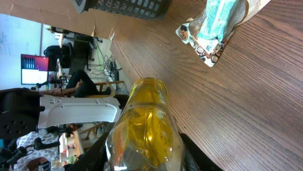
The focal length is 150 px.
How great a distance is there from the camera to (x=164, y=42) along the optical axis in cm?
55.3

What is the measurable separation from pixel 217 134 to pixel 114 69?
2564mm

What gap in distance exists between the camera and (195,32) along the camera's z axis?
1.316 ft

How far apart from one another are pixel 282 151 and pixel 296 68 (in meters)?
0.15

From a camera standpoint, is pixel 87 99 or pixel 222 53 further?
pixel 87 99

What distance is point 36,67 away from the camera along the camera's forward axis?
8.530ft

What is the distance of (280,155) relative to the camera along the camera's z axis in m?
0.28

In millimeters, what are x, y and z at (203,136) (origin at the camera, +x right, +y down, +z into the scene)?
(144, 139, 413)

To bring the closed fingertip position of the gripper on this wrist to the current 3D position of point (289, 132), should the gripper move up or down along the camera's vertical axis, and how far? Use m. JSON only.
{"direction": "down", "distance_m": 0.051}

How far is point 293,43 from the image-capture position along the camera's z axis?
0.28 m

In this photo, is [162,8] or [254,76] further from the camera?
[162,8]

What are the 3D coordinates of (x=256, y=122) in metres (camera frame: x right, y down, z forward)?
(0.220, 0.078, 0.317)

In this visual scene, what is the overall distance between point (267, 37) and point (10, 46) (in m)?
4.77

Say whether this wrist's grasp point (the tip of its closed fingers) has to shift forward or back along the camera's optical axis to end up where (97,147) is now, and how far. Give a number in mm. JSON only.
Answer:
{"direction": "back", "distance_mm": 22}

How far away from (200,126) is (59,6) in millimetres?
762

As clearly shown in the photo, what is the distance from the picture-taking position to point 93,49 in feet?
12.44

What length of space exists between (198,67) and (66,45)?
4210 mm

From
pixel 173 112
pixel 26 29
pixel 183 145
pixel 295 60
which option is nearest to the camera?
pixel 183 145

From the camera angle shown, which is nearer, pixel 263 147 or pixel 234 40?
pixel 263 147

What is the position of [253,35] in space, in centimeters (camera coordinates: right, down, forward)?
(22.2, -10.7, 32.6)

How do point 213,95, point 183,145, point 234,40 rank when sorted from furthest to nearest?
point 213,95, point 234,40, point 183,145

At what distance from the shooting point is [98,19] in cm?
81.2

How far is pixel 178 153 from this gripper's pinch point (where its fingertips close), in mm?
21

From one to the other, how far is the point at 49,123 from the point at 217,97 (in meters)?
0.41

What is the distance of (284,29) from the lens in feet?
0.94

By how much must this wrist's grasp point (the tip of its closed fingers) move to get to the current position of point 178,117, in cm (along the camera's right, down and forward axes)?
(9.0, 6.7, 39.1)

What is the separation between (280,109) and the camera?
28.6 centimetres
